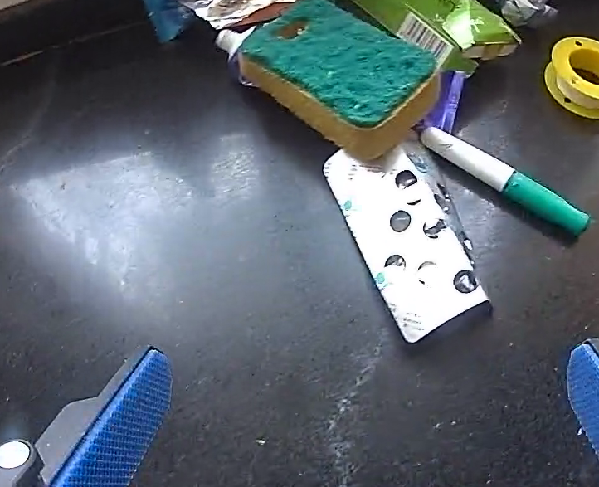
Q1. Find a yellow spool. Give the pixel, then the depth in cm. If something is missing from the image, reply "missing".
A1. <589, 76>, 28 cm

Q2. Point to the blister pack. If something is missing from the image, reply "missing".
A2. <408, 249>

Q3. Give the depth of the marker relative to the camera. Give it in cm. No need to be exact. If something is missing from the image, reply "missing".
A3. Roughly 24 cm

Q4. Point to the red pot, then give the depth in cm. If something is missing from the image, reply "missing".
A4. missing

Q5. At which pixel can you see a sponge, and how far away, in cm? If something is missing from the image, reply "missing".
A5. <342, 83>, 23 cm

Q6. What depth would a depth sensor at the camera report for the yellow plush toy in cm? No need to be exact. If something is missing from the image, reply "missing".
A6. missing

